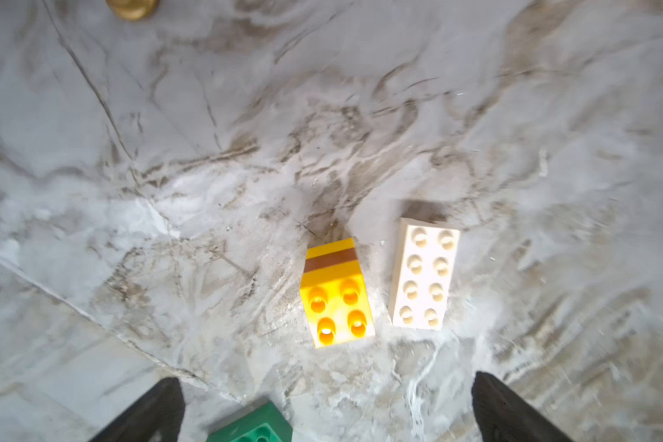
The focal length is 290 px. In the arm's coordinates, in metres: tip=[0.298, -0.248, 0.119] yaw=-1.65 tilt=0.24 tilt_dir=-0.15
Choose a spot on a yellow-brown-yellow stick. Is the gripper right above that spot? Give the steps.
Yellow-brown-yellow stick: at (338, 292)
Spot straight below the gripper: (325, 307)
Error right in the image ≈ 0.007 m
Error up in the image ≈ 0.007 m
Image right, in the arm's axes = (cos(yaw), sin(yaw)) = (cos(-1.65), sin(-1.65)) = (-0.079, -0.997)
Image up, in the arm's axes = (-sin(yaw), cos(yaw)) = (0.997, -0.079)
Move = error right × image right + error up × image up = 0.007 × (-0.079, -0.997) + 0.007 × (0.997, -0.079) = (0.006, -0.008) m
New position = tip + move = (0.298, -0.248) + (0.006, -0.008) = (0.304, -0.256) m
Length of the move = √(0.006² + (-0.008)²) = 0.010 m
Lined up (within 0.02 m)? 0.010 < 0.02, so yes
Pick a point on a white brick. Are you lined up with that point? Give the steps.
White brick: at (425, 274)
Spot straight below the gripper: (325, 307)
Error right in the image ≈ 0.063 m
Error up in the image ≈ 0.000 m
Image right, in the arm's axes = (cos(yaw), sin(yaw)) = (cos(-1.65), sin(-1.65)) = (-0.079, -0.997)
Image up, in the arm's axes = (-sin(yaw), cos(yaw)) = (0.997, -0.079)
Move = error right × image right + error up × image up = 0.063 × (-0.079, -0.997) + 0.000 × (0.997, -0.079) = (-0.005, -0.063) m
New position = tip + move = (0.298, -0.248) + (-0.005, -0.063) = (0.293, -0.311) m
Length of the move = √((-0.005)² + (-0.063)²) = 0.063 m
Lined up (within 0.02 m)? 0.063 ≥ 0.02, so no
